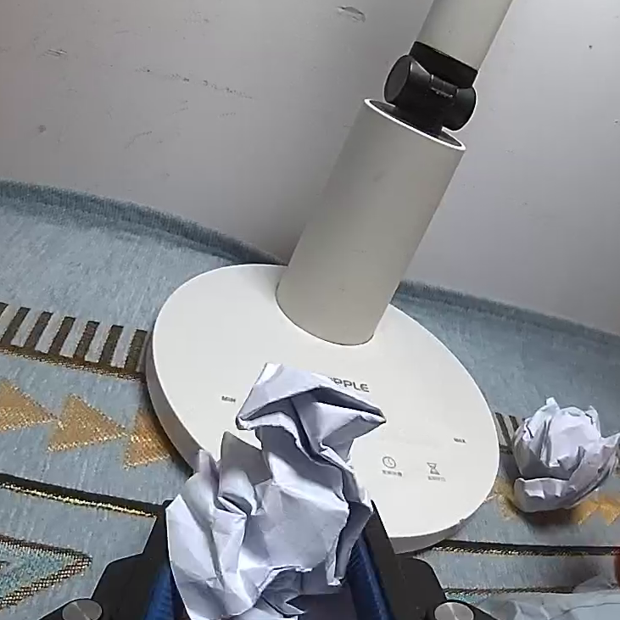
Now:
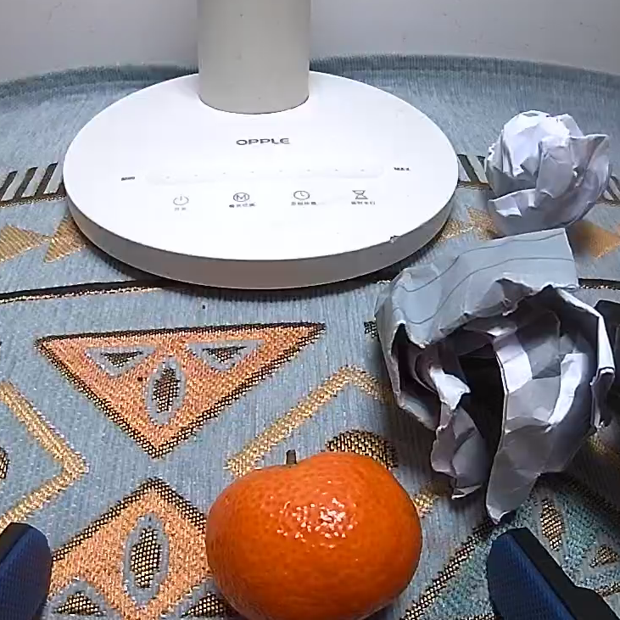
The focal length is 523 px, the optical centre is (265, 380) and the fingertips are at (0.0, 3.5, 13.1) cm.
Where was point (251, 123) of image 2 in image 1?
[330, 353]
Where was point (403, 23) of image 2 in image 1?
[450, 260]
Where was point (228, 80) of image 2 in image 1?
[319, 303]
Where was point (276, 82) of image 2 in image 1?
[361, 318]
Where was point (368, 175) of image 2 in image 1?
[433, 442]
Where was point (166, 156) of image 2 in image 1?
[252, 372]
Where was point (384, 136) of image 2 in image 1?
[444, 398]
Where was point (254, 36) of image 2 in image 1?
[361, 273]
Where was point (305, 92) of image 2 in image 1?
[375, 327]
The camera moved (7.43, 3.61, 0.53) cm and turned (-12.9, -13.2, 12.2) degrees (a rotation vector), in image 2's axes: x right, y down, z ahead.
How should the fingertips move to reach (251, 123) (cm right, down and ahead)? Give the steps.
Same point in image 1: (330, 353)
Lens distortion: large, but it has little effect on this depth
Corrected for the turn = (330, 353) rotated by (12.9, 13.2, -12.2) degrees = (442, 198)
Disparity in x = 442 − 251 = 191 px
Pixels from centre = 442 − 265 = 177 px
Depth = (focal length × move right − pixels from centre × move ahead) / disparity = (523 × 7.43 − 177 × 0.53) / 191 = (3885.89 − 93.81) / 191 = 3792.08 / 191 = 19.9 cm
Right of the camera ≈ -0.6 cm
Down from the camera ≈ -10.7 cm
From the fingertips = (right, down, depth) − fingertips = (-0.6, -10.7, 19.9) − (0.0, 3.5, 13.1) = (-0.6, -14.2, 6.8) cm
Would closing now pinch that exact spot? no
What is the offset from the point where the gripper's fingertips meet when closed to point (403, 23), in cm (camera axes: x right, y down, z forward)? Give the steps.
Same point in image 1: (450, 260)
Lens distortion: too large to triangulate
Estimated depth ≈ 23.2 cm
Right of the camera ≈ 7.6 cm
Down from the camera ≈ -19.7 cm
From the fingertips = (right, down, depth) − fingertips = (7.6, -19.7, 23.2) − (0.0, 3.5, 13.1) = (7.6, -23.2, 10.1) cm
Would closing now pinch that exact spot? no
